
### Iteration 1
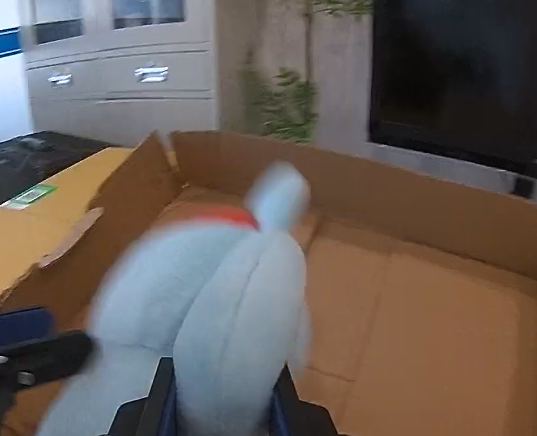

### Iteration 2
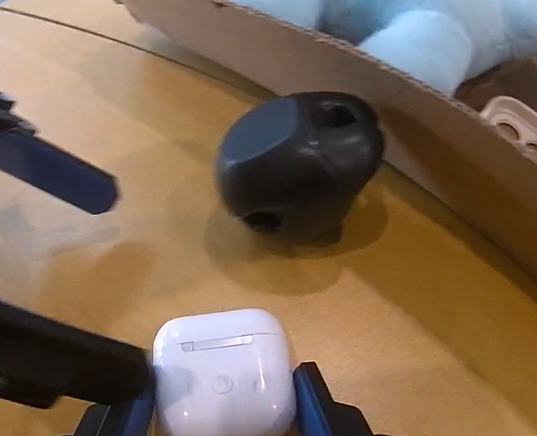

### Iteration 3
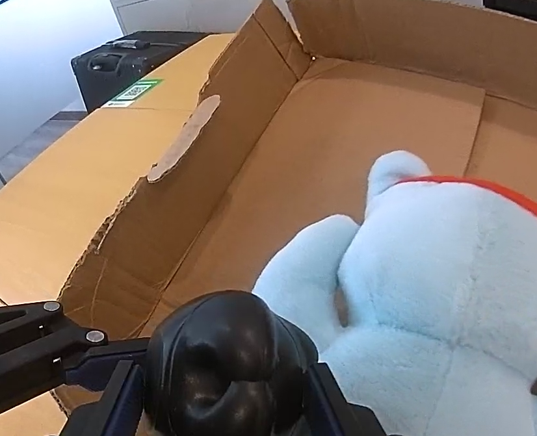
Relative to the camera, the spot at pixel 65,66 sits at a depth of 133.1 cm.
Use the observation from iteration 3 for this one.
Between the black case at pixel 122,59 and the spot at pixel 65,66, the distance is 46.3 cm.
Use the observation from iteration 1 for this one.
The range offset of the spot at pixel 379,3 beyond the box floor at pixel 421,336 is 66.8 cm.
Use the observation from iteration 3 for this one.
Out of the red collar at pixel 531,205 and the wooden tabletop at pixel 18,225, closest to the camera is the red collar.
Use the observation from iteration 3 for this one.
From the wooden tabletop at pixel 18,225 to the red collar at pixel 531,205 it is 57.9 cm.
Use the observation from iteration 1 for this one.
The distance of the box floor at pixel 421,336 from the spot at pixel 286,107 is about 122.5 cm.
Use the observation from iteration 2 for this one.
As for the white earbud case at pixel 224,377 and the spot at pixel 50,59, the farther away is the spot at pixel 50,59.
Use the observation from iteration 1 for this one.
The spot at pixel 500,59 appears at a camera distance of 94.2 cm.
